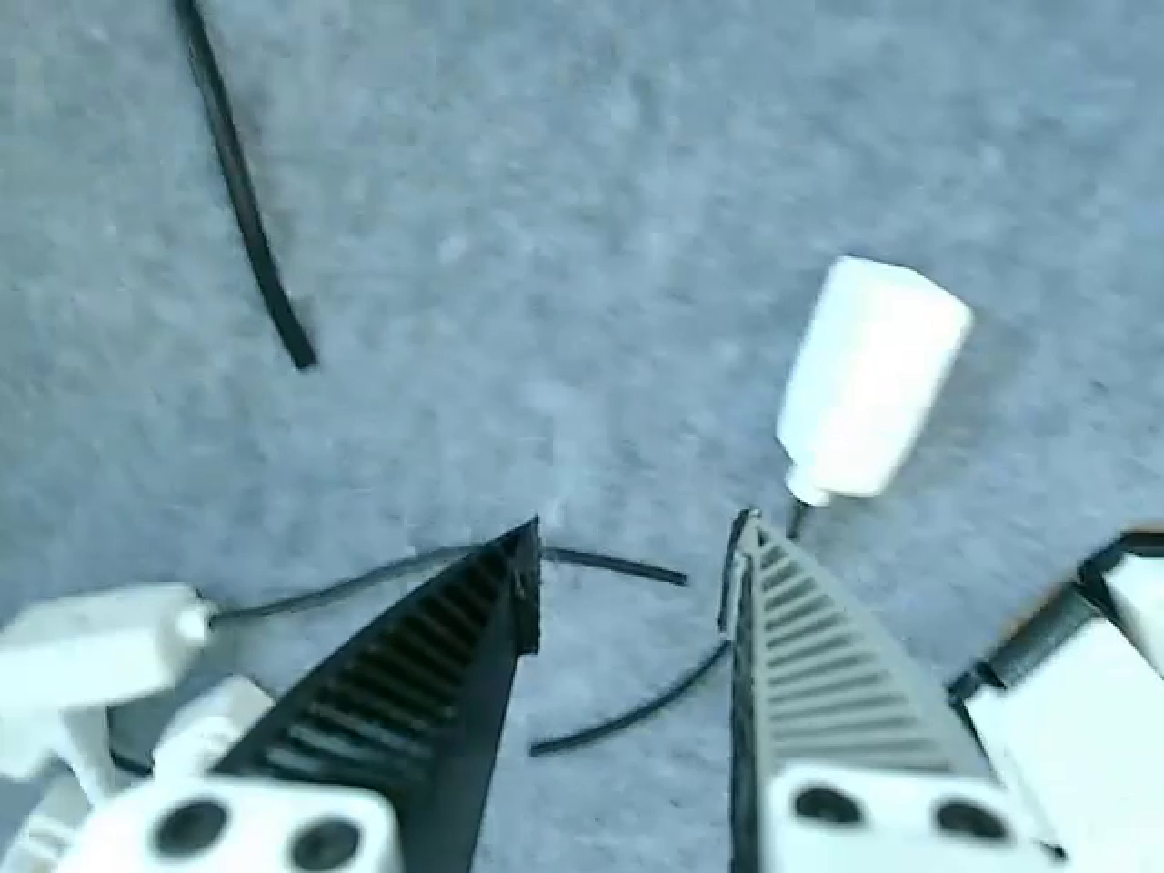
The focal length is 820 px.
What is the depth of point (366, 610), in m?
0.232
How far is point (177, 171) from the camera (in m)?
0.178
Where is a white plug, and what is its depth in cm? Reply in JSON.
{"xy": [870, 391], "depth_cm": 17.6}
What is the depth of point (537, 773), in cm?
25.8
